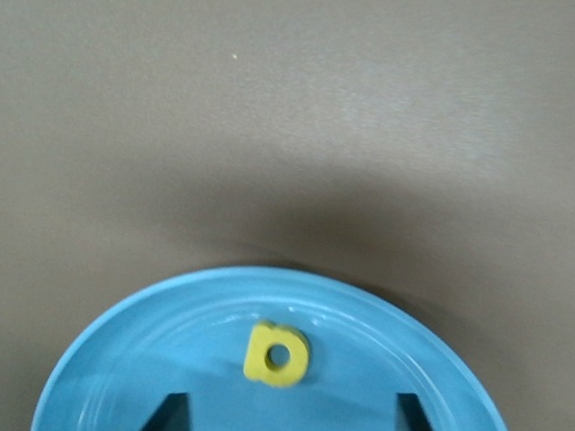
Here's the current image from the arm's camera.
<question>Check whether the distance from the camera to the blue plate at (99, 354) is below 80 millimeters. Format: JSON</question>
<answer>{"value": false}</answer>
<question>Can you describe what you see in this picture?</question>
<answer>A small yellow letter-shaped piece sits on a blue plate on a brownish surface, with two dark gripper tips at the bottom edge.</answer>
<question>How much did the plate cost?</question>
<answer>I can't tell its price from the photo.</answer>
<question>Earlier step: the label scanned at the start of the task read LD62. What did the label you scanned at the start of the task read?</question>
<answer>It read LD62.</answer>
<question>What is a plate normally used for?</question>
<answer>Holding or serving food.</answer>
